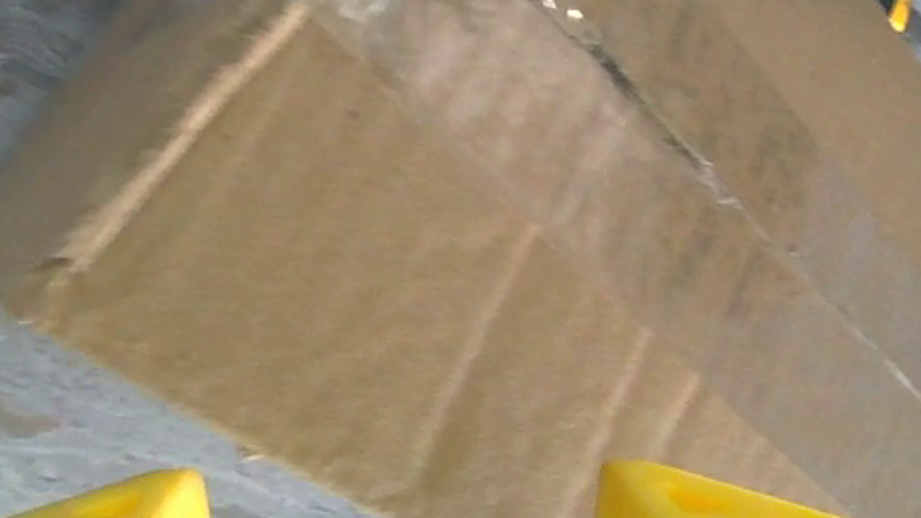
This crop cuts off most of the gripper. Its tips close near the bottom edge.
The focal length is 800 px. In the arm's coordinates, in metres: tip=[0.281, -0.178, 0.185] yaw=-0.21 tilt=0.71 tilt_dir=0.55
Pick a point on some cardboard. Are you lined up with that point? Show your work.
Cardboard: pixel (464, 173)
Where the gripper would land if it went straight down: (372, 491)
Offset right in the picture ≈ 0.011 m
Offset up in the picture ≈ 0.039 m
Picture right, in the arm's axes = (cos(yaw), sin(yaw)) = (cos(-0.21), sin(-0.21)) = (0.978, -0.208)
Picture up, in the arm's axes = (-sin(yaw), cos(yaw)) = (0.208, 0.978)
Move = offset right · picture right + offset up · picture up = 0.011 · (0.978, -0.208) + 0.039 · (0.208, 0.978) = (0.019, 0.036) m
Goal = tip + move = (0.281, -0.178) + (0.019, 0.036) = (0.300, -0.142) m
Length of the move = √(0.019² + 0.036²) = 0.041 m
Lined up (within 0.02 m)? 0.041 ≥ 0.02, so no
